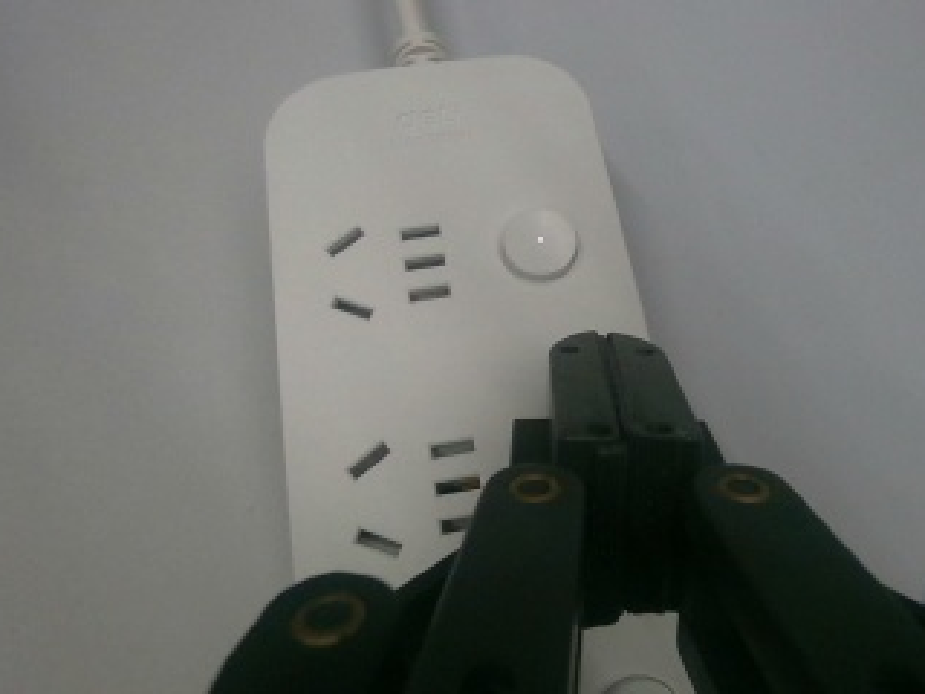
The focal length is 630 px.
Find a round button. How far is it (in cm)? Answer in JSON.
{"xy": [539, 244], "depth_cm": 11.8}
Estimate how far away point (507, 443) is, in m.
0.107
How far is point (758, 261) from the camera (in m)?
0.156
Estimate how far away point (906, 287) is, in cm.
15.6
